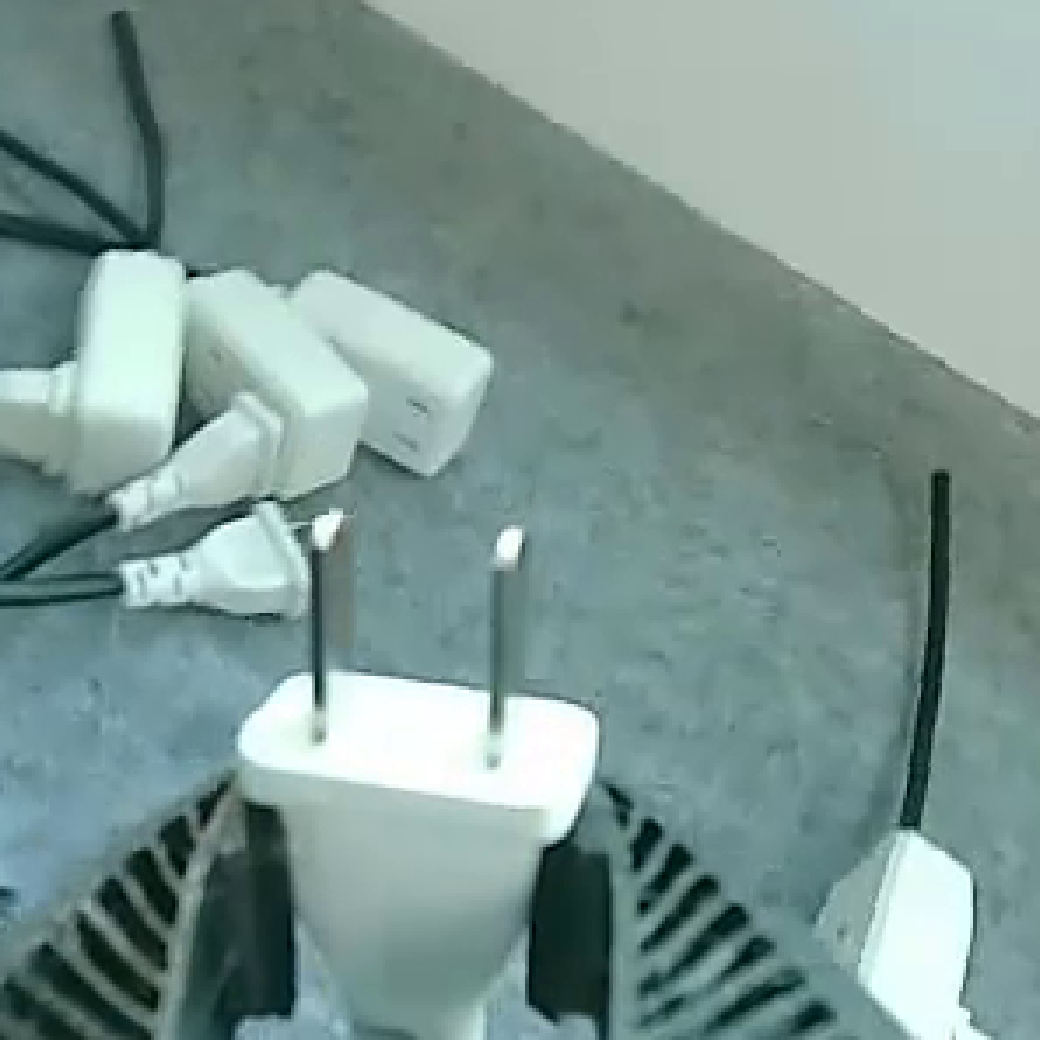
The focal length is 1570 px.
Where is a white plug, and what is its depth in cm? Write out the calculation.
Position in the image: (250, 341)
Opposite edges: (186, 294), (349, 471)
Span in pixels = √((349 - 186)² + (471 - 294)²) = 241 px
True span ≈ 5.2 cm
Depth = focal length · true span / span in pixels = 1570 · 5.2 / 241 = 33.9 cm
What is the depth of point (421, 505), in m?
0.360
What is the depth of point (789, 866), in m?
0.326
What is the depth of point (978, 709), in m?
0.378
